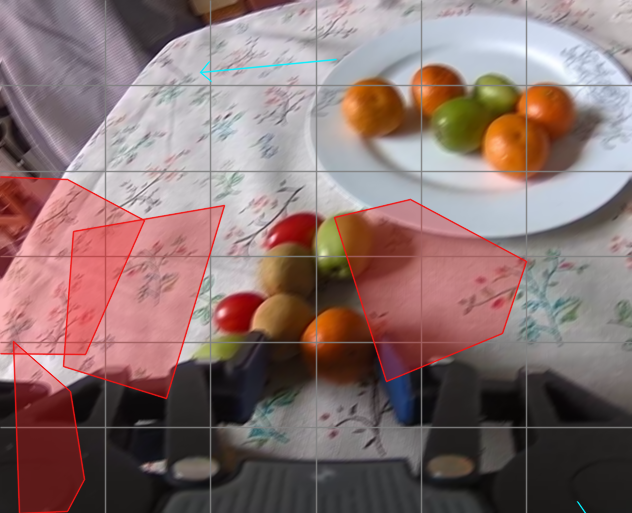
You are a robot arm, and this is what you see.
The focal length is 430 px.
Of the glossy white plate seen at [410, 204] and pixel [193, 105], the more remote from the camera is pixel [193, 105].
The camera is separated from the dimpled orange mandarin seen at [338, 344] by 15.5 cm.
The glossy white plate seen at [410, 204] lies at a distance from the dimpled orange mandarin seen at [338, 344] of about 8.1 cm.
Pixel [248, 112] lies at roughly 30.6 cm from the camera.
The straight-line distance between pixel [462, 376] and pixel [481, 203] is 12.3 cm.
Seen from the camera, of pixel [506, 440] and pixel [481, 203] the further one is pixel [481, 203].
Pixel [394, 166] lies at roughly 22.6 cm from the camera.
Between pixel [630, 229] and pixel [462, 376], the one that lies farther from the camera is pixel [630, 229].
